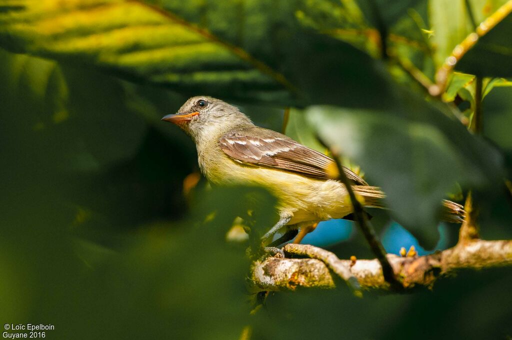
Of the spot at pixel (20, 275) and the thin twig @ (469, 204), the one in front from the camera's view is the spot at pixel (20, 275).
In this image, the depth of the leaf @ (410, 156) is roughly 294 mm.
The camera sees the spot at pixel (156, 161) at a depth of 367 mm.
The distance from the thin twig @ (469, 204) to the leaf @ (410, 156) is 58 mm.
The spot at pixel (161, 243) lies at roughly 280 mm from the camera.
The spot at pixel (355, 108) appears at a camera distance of 300 mm.
